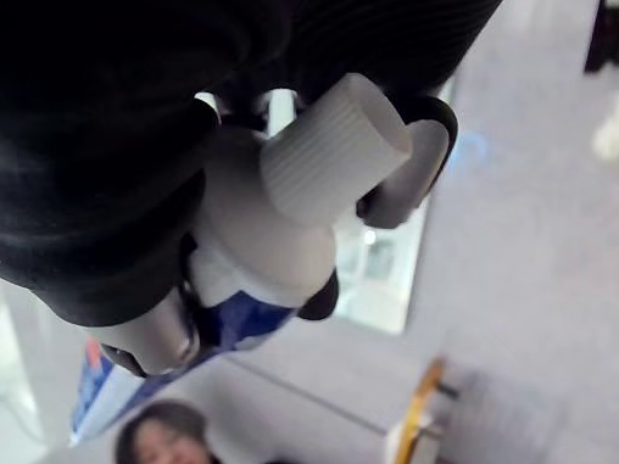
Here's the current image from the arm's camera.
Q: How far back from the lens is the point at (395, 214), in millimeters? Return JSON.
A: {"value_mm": 139}
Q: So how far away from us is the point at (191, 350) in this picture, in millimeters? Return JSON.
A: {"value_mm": 108}
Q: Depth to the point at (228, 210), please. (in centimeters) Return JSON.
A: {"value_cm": 8.3}
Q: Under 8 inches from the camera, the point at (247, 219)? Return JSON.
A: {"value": true}
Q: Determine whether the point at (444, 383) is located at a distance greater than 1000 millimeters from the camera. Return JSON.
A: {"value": false}
